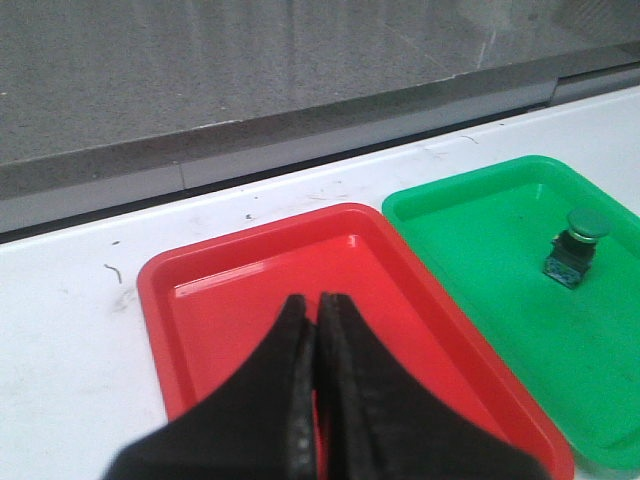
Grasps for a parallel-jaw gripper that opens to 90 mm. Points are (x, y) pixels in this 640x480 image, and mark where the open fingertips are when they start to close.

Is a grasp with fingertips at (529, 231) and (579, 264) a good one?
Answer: No

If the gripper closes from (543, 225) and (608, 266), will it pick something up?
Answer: Yes

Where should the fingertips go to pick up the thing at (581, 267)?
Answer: [[544, 226], [612, 262]]

